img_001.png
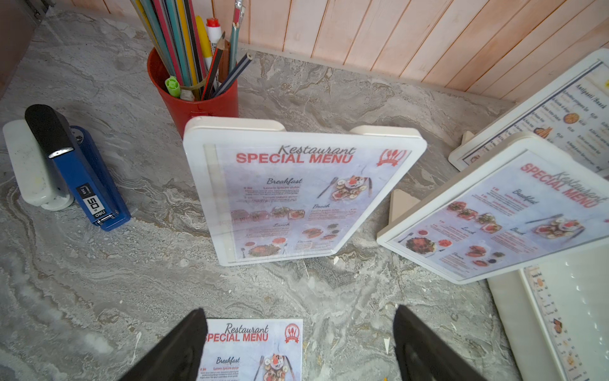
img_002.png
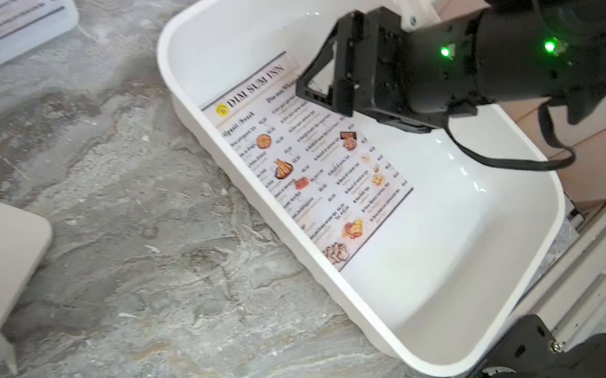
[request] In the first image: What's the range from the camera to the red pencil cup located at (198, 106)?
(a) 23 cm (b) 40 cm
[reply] a
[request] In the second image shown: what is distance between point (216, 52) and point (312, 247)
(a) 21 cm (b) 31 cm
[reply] a
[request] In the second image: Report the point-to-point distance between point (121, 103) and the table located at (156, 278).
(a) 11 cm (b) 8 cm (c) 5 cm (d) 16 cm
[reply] d
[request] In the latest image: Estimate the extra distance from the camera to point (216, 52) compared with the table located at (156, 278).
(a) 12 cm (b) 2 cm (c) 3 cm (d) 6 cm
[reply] d
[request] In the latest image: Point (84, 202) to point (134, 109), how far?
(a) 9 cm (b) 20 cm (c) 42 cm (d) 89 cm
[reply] a
